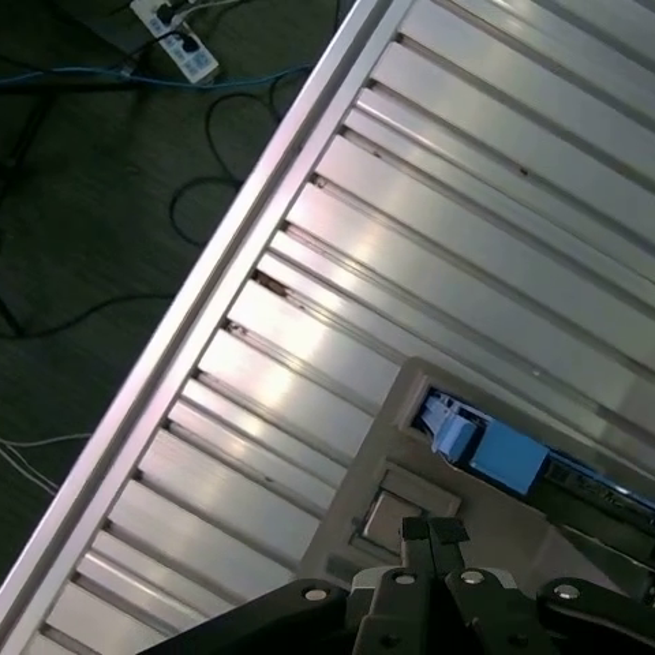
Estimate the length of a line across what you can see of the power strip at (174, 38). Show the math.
Actual size ≈ 7.6 cm
Edge pixels: (162, 48), (189, 27)
Size in the image = √((189 − 162)² + (48 − 27)²) = 34 px
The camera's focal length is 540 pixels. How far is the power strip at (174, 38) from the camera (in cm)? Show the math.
Distance from the camera = focal length × actual size / size in the image = 540 × 7.6 / 34 = 120.7 cm
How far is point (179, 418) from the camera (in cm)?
37.3
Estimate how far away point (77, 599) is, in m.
0.365
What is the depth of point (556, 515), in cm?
22.3
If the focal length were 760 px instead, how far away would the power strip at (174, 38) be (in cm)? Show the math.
Distance from the camera = focal length × actual size / size in the image = 760 × 7.6 / 34 = 169.9 cm
